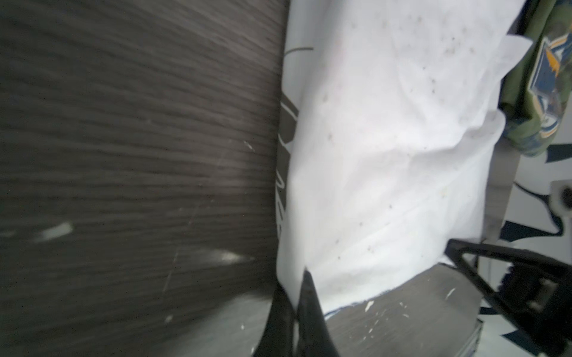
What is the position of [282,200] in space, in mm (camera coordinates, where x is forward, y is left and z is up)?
(91, 4, -12)

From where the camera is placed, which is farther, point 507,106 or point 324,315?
point 507,106

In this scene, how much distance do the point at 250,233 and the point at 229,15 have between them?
80 millimetres

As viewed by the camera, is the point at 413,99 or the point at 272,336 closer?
the point at 272,336

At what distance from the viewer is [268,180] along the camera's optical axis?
3.55 inches

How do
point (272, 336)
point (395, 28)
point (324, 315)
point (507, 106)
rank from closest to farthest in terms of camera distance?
point (272, 336)
point (395, 28)
point (324, 315)
point (507, 106)

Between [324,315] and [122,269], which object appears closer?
[122,269]

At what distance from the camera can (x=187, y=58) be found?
65 mm

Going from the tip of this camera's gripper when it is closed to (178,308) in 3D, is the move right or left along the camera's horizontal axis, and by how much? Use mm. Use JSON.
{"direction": "left", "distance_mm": 43}

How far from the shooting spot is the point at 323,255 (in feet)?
0.342

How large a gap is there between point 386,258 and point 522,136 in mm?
323

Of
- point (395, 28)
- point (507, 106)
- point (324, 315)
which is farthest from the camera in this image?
point (507, 106)

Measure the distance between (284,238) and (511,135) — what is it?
0.388 meters

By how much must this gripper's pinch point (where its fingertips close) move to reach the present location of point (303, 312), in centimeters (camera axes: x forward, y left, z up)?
(-2.6, -0.5, 0.6)

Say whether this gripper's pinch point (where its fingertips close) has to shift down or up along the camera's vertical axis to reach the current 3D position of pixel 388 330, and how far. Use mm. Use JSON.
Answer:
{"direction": "down", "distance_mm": 92}

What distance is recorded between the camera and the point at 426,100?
10.8 cm

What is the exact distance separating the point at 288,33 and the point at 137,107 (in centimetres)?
6.0

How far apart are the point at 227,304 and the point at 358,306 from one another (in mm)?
110

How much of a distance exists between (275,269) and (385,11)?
0.117 m

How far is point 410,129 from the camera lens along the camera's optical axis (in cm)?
10.1

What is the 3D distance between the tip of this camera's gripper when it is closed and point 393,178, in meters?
0.072

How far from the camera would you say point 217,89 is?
0.236 ft

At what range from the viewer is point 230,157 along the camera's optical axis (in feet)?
0.258

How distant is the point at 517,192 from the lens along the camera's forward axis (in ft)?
1.556

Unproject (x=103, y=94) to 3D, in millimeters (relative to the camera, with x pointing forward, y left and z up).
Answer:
(56, 53, 20)

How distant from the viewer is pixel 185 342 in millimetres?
81

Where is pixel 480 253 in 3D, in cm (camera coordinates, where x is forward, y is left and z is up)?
(17.4, -16.5, -6.6)
